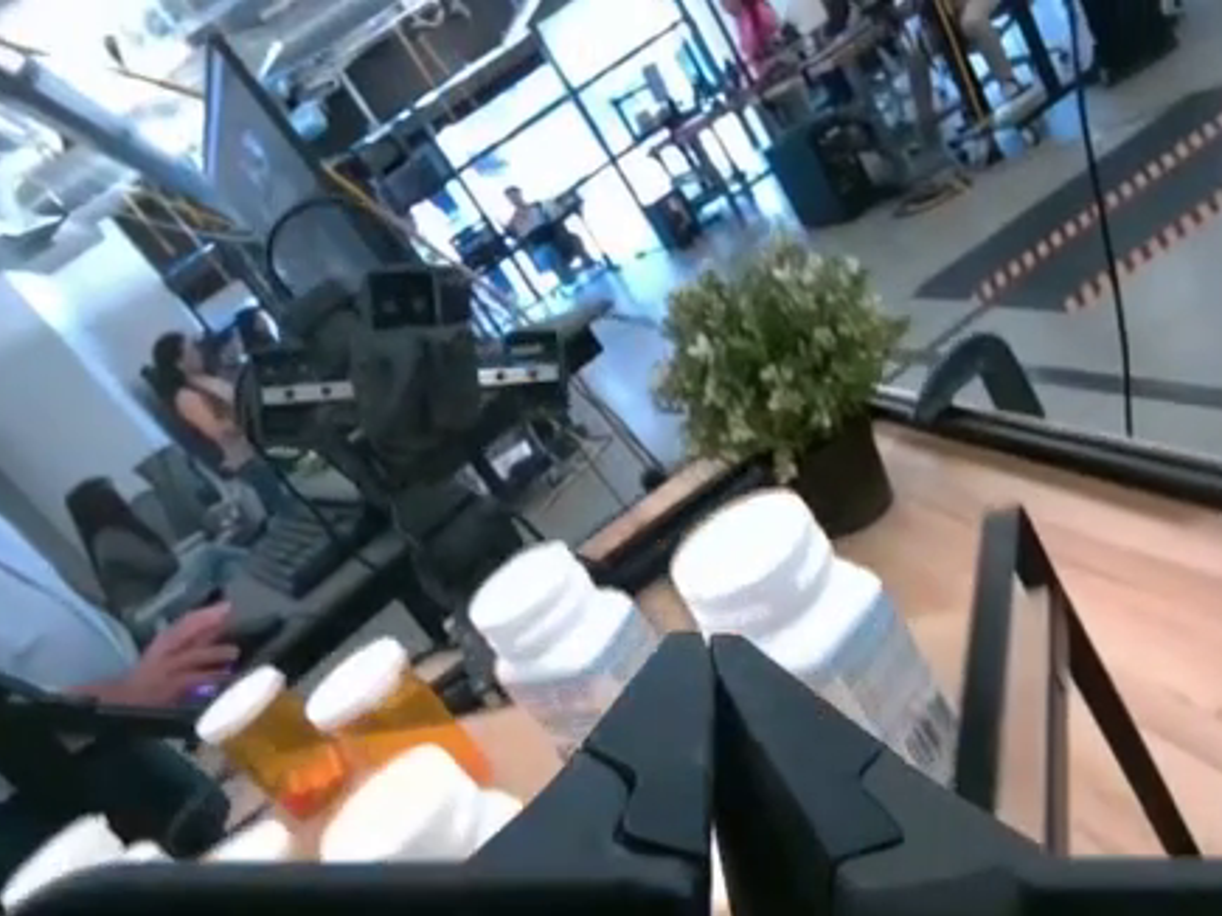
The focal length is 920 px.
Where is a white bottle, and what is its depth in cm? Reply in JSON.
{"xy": [568, 633], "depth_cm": 29.3}
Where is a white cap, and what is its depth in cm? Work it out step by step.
Location: (358, 687)
Edge pixels: (316, 727), (400, 643)
Span in the image = sqrt((400 - 316)**2 + (727 - 643)**2) = 119 px
Real span ~ 4.5 cm
Depth = focal length * real span / span in the image = 920 * 4.5 / 119 = 34.8 cm
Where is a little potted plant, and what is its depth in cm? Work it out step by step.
Location: (782, 327)
Edge pixels: (662, 375), (872, 393)
Span in the image = sqrt((872 - 662)**2 + (393 - 375)**2) = 211 px
Real span ~ 14.3 cm
Depth = focal length * real span / span in the image = 920 * 14.3 / 211 = 62.4 cm
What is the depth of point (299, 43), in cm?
397.2
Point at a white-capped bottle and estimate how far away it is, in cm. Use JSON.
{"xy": [419, 816], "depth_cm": 22.1}
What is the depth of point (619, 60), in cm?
443.6
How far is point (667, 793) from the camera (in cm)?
6.7
